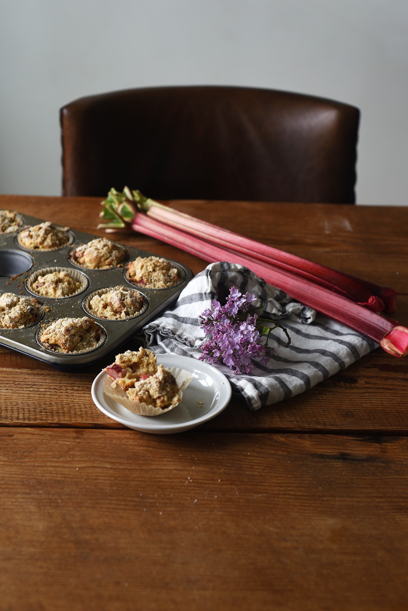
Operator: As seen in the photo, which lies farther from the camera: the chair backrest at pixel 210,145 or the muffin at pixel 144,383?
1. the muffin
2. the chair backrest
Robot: 2.
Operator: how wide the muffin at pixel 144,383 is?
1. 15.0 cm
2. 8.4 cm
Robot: 2.
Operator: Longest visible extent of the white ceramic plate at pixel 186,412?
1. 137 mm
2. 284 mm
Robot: 1.
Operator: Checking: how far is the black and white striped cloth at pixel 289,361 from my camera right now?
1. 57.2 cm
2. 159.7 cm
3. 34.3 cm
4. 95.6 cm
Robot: 4.
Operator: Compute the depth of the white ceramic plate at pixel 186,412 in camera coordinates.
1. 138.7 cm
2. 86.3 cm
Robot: 2.
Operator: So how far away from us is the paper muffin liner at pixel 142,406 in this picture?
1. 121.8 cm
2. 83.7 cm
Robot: 2.
